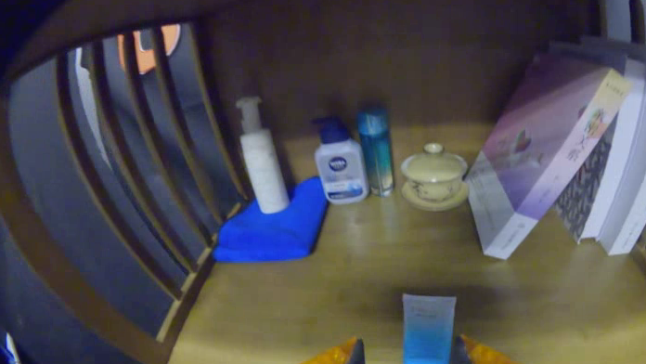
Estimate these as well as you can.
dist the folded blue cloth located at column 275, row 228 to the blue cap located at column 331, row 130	151mm
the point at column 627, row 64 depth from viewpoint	129mm
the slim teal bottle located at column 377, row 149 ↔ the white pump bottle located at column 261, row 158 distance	153mm
